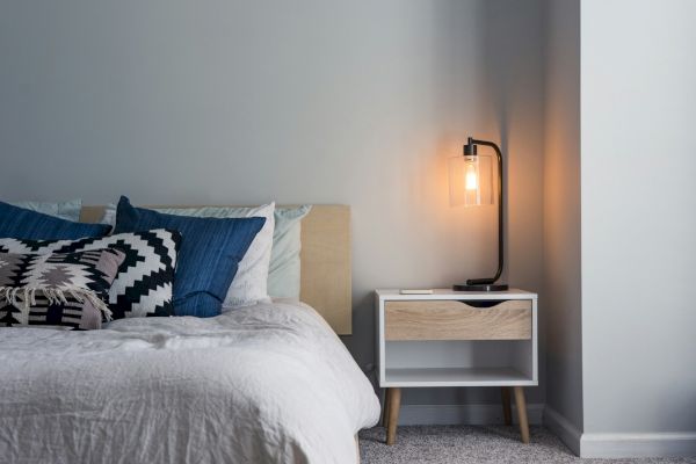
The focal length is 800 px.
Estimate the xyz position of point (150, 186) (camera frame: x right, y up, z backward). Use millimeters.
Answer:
(-810, 188, -3273)

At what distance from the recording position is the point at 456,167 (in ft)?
10.3

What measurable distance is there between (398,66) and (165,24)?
968mm

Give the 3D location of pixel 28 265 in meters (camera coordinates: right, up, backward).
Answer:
(-0.93, -0.10, -2.33)

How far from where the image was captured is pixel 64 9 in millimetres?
3266

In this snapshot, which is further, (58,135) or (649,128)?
(58,135)

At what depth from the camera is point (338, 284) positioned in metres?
3.20

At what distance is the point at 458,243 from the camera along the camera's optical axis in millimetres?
3291

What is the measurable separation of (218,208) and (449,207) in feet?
3.09

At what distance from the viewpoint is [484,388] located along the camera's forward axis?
3.30m

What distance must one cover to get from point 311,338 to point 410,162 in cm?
137

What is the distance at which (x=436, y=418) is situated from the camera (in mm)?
3275

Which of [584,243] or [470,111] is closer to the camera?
[584,243]

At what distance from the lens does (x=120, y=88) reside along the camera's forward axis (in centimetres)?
327

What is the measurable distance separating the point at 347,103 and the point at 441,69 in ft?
1.35

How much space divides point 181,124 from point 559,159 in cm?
151

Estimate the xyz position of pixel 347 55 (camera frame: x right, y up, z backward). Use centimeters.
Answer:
(0, 72, -327)

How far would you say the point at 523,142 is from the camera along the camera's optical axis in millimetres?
3279

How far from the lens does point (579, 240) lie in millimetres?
2768

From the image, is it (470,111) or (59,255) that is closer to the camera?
(59,255)

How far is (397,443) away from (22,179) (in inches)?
72.7
